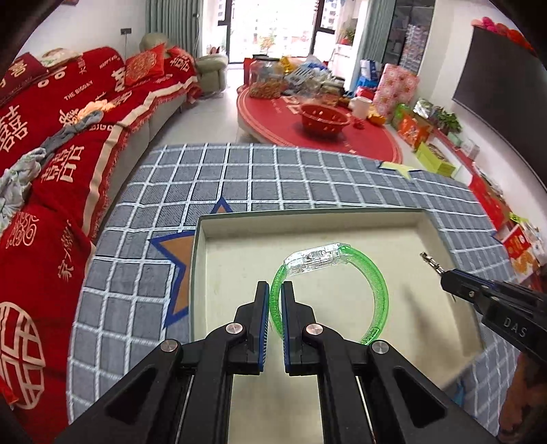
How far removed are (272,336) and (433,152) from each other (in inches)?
80.72

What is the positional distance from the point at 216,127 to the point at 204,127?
0.330ft

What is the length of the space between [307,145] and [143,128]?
3.088ft

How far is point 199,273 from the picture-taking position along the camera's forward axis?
0.179 meters

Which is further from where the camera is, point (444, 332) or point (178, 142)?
point (178, 142)

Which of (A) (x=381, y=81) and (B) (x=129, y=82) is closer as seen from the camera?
(B) (x=129, y=82)

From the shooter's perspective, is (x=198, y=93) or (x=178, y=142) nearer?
(x=178, y=142)

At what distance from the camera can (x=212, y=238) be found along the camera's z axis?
0.214 meters

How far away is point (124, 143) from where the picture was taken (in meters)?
0.720

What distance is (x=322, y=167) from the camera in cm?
32.5

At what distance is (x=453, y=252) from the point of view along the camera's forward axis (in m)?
0.245

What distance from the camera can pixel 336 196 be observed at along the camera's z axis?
28.3 cm

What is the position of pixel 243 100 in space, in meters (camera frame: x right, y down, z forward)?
(-0.146, -0.605, 0.813)

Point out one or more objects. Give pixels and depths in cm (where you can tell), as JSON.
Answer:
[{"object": "shallow cream-lined tray", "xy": [201, 259], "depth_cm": 18.8}, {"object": "green translucent bangle", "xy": [372, 282]}, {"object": "red sofa", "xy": [51, 170]}]

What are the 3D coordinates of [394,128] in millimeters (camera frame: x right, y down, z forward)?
(1399, -1249, 1994)

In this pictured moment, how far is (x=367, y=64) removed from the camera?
6.431 ft

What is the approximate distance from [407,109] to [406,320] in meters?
2.527

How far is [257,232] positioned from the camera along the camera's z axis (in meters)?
0.219
